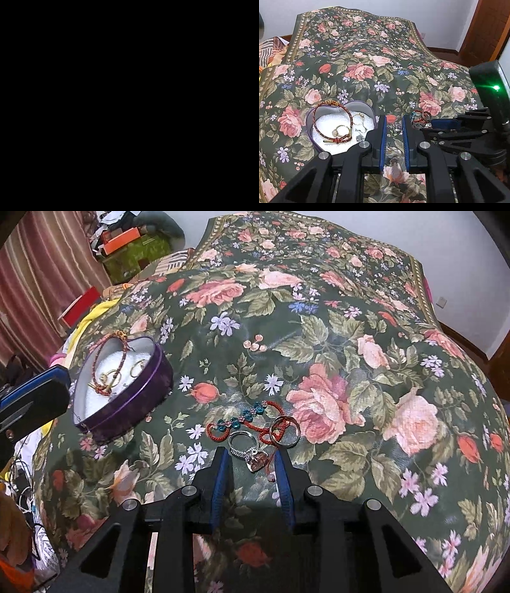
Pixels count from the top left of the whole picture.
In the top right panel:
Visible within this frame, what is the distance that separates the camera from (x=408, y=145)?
83 millimetres

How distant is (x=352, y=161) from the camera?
0.07 meters

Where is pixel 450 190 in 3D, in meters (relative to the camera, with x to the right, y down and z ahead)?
(0.028, 0.042, 0.045)

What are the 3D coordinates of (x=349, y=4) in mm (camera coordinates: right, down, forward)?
(-408, -1022, 1114)

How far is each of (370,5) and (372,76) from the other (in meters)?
1.37

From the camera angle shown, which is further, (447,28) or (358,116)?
(447,28)

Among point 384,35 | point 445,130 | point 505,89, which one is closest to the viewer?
point 505,89

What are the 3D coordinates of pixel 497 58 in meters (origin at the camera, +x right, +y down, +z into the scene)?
(1.084, -0.381, 0.886)

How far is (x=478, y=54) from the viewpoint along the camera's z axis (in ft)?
5.13

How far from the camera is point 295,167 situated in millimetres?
134

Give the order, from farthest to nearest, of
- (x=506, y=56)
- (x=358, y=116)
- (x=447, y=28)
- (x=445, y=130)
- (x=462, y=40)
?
(x=462, y=40)
(x=447, y=28)
(x=506, y=56)
(x=358, y=116)
(x=445, y=130)

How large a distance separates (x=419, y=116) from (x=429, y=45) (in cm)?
196.3

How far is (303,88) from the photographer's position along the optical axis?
0.23 meters

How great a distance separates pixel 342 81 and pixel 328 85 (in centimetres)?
2.9

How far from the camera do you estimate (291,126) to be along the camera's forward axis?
173 mm

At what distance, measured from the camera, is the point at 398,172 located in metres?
0.16

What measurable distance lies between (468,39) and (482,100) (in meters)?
2.29

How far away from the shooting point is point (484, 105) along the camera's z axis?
3.95 inches

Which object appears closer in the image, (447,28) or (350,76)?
(350,76)

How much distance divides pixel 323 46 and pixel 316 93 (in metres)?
0.34

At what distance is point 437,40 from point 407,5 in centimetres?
82.0

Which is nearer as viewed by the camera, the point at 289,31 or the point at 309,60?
the point at 309,60

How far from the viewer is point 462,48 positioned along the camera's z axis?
1.90 meters
